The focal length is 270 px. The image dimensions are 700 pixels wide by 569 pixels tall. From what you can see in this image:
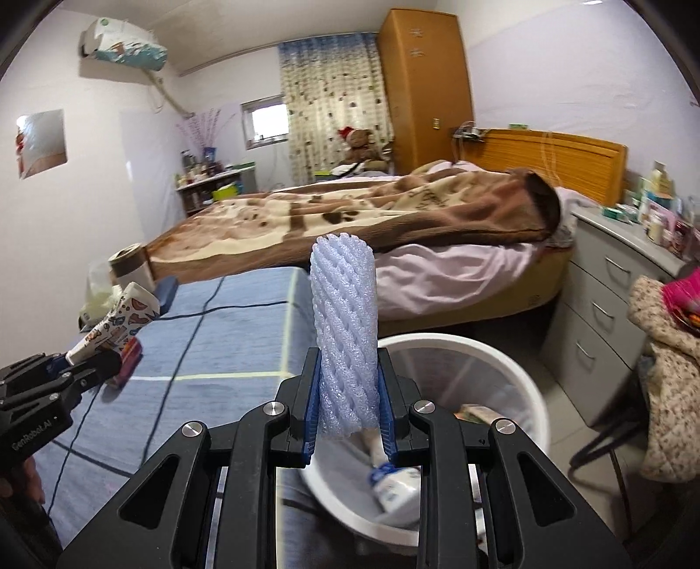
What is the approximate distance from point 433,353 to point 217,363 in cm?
27.7

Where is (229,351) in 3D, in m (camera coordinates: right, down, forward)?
(-0.155, 0.083, 0.336)

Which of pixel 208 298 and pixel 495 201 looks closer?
pixel 208 298

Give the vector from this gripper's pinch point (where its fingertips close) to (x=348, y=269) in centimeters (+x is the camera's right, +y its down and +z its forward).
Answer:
(0.1, -4.7, 0.2)

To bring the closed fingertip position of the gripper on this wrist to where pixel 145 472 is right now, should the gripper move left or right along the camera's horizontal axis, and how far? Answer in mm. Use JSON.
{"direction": "left", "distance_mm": 52}

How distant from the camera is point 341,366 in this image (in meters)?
0.100

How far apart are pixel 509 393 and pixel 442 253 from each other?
456 millimetres

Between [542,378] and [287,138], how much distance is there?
282.7 cm

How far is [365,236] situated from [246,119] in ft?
8.356

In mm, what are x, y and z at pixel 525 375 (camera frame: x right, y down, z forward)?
(193, 91, 227)

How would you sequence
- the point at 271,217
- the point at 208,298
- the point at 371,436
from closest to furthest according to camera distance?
the point at 371,436 < the point at 208,298 < the point at 271,217

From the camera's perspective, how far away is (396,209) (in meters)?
1.016

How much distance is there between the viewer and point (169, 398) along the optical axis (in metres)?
0.267

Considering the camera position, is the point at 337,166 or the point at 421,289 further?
the point at 337,166

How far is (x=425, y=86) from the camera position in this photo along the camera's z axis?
1536 mm

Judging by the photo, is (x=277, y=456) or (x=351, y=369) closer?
(x=277, y=456)

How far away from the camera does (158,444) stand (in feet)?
0.680

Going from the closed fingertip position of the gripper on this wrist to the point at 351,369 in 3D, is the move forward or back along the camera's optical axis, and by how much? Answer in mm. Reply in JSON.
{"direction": "back", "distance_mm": 31}

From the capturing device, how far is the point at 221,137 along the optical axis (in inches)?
90.73

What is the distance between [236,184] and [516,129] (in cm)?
231.4

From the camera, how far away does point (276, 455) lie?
0.064 meters

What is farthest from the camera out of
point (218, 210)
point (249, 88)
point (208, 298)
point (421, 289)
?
point (249, 88)

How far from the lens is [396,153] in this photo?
2333mm

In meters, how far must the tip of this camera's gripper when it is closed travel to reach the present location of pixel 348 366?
0.031

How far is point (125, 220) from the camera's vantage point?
144.1cm

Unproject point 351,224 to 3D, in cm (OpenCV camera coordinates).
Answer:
(2.7, -22.2, 90.0)

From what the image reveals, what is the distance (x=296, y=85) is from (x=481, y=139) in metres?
1.819
